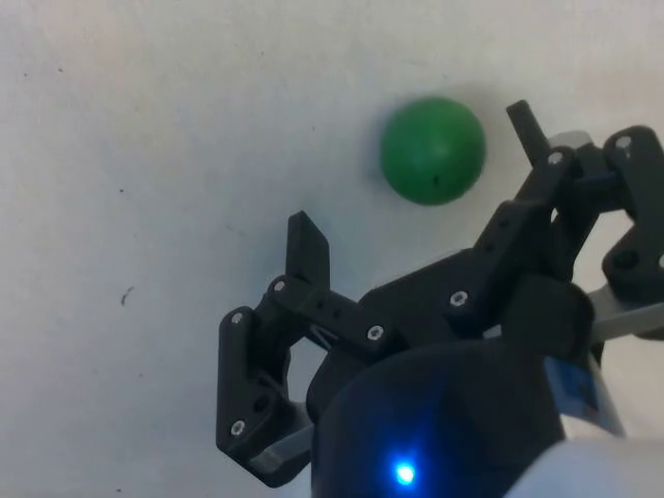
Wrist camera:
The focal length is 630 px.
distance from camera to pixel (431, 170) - 24.5 centimeters
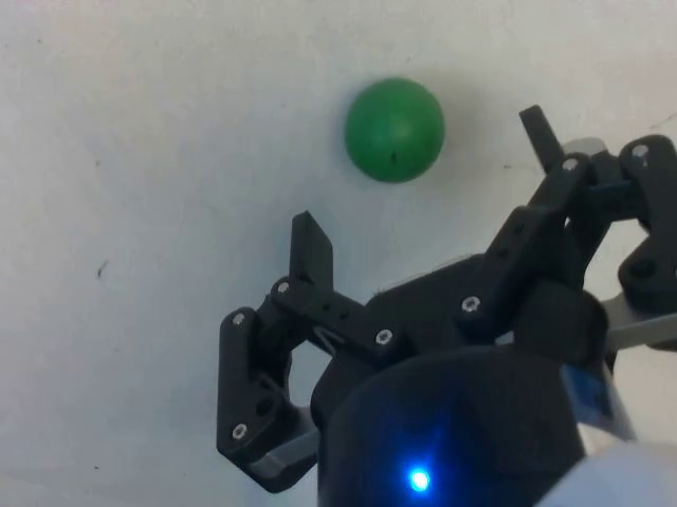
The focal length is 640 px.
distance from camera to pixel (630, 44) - 27.6 centimeters
